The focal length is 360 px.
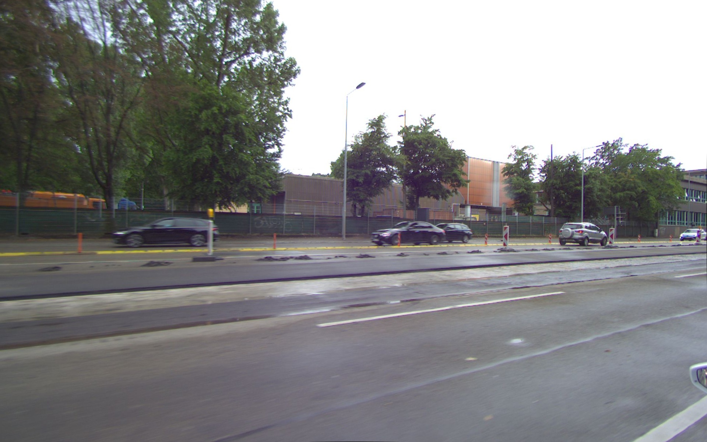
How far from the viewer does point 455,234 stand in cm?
2783

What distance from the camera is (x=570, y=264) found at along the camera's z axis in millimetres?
12661

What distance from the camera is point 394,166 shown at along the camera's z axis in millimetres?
31213

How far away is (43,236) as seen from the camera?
18.7m

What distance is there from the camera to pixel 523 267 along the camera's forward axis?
11.8 metres

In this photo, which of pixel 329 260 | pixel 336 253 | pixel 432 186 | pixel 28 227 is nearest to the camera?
pixel 329 260

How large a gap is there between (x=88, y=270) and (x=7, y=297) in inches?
86.9

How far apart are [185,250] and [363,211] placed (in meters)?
19.0

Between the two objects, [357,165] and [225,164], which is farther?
[357,165]

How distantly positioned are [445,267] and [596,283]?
3.93 m

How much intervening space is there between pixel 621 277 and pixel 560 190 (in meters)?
39.9

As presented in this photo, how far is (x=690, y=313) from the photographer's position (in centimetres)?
619

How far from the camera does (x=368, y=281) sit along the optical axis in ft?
28.3

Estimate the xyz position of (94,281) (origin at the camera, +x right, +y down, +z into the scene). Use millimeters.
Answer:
(-5232, 1113, 7244)

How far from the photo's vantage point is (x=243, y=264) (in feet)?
33.0

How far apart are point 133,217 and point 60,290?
58.9 feet

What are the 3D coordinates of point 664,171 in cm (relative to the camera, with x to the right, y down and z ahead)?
(4392, -714, 5159)

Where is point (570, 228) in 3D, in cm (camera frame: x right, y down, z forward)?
(1466, 32, 2476)

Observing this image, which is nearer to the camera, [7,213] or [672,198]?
[7,213]

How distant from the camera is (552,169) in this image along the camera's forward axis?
46.9 meters

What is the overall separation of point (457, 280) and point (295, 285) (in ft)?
12.9

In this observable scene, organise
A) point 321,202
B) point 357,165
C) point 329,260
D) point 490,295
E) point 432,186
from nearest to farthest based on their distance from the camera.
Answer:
point 490,295, point 329,260, point 357,165, point 432,186, point 321,202

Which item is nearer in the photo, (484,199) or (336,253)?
(336,253)
